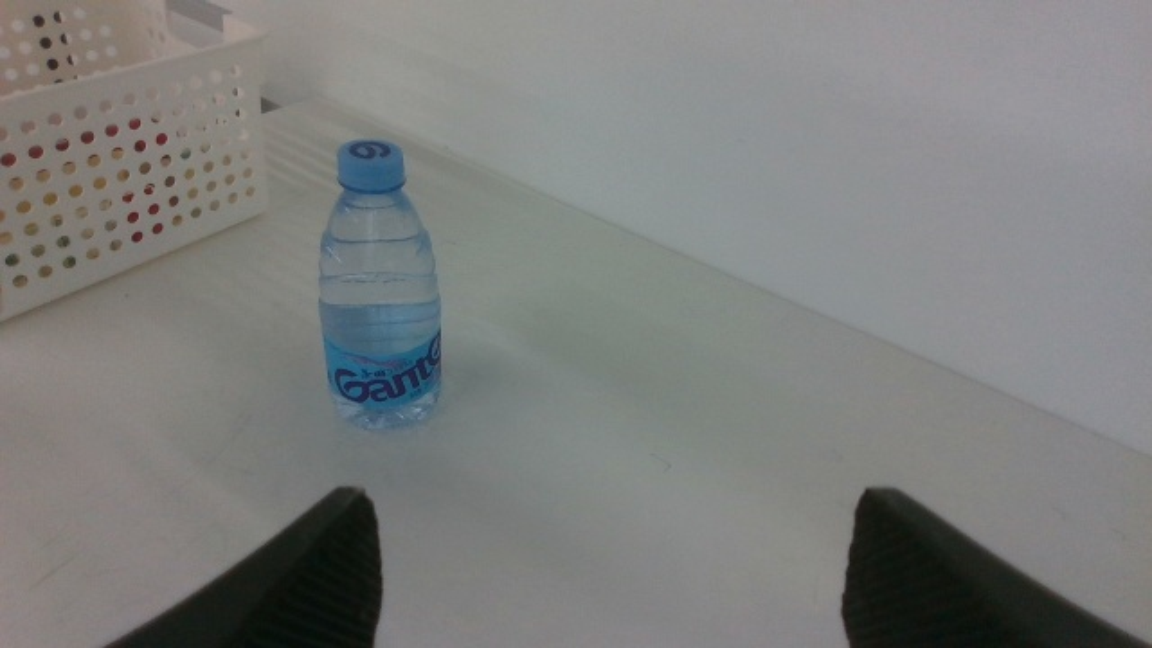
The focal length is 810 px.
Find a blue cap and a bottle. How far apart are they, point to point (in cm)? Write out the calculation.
Blue cap: pixel (369, 159), depth ~ 38.4 cm
Bottle: pixel (378, 263), depth ~ 40.7 cm
Offset in the image plane ~ 4.8 cm
Depth offset = 40.7 - 38.4 = 2.3 cm
Straight-line distance = sqrt(offset in the image plane**2 + depth offset**2) = sqrt(4.8**2 + 2.3**2) = 5.3 cm
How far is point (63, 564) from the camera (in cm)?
38.9
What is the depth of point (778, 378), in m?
0.555
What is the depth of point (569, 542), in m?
0.429
